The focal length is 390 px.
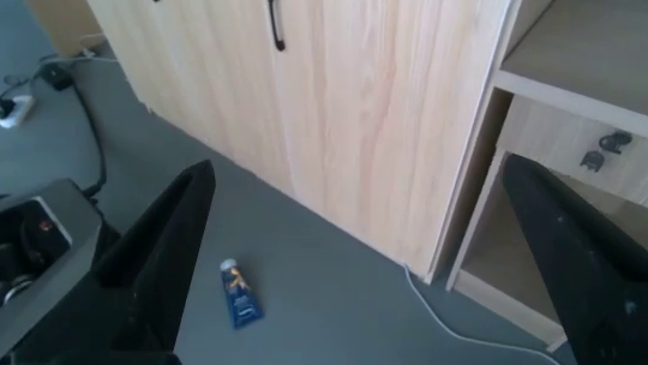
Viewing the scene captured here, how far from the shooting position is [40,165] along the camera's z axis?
4.429 ft

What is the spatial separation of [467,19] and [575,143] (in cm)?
23.7

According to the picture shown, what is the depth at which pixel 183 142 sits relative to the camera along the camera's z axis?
1407 mm

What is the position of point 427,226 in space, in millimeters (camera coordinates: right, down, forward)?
(234, 101, 888)

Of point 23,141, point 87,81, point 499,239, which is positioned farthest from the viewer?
point 87,81

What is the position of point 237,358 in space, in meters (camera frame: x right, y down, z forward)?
(-0.220, 0.448, 0.990)

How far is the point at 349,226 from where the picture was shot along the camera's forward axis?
3.593 feet

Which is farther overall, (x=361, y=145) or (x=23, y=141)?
(x=23, y=141)

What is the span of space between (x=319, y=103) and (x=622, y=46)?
516 mm

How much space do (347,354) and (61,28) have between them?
1.708 metres

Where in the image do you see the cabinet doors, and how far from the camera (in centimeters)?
(333, 96), 79.7 centimeters

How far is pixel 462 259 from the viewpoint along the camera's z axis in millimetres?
936

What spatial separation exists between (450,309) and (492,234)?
0.228 m

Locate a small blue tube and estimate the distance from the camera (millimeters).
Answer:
[241,297], 1046 millimeters

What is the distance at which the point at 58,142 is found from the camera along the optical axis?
4.638 feet

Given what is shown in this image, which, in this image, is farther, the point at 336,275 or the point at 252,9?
the point at 336,275

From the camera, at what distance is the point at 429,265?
39.00 inches

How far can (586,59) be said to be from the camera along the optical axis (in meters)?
0.563

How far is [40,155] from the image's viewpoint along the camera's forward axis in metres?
1.378
